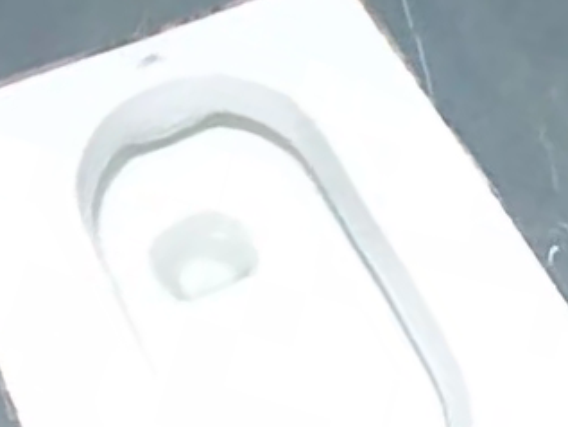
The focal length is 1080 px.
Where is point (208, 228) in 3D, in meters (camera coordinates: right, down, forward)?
(-0.077, 0.015, 1.097)

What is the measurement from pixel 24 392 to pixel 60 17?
1.208ft

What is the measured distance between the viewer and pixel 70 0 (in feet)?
3.33

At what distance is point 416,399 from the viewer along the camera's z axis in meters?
0.95

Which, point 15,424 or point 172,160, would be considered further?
point 172,160

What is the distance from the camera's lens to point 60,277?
35.85 inches

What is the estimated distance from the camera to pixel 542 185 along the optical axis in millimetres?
940

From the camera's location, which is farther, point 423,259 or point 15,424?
point 423,259

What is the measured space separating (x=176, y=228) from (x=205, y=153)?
0.09m

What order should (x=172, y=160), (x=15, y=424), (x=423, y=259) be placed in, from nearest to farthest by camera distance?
(x=15, y=424)
(x=423, y=259)
(x=172, y=160)

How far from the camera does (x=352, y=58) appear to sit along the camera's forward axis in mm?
1000

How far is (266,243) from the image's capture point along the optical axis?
1.11 meters

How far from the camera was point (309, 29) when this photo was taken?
1011 mm

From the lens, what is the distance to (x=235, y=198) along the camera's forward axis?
44.13 inches

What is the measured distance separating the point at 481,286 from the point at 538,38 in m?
0.27

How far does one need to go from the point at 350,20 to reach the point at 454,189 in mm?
197

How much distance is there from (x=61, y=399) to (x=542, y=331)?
388 millimetres

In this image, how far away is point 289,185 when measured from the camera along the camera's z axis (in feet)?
3.74

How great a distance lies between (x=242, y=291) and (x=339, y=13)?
0.29m

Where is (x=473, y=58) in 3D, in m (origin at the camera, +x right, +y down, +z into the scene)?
(0.176, -0.144, 1.006)

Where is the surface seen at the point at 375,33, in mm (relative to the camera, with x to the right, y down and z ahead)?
(86, -169, 1013)

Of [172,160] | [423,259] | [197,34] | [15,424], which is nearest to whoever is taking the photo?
[15,424]

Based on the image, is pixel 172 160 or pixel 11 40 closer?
pixel 11 40
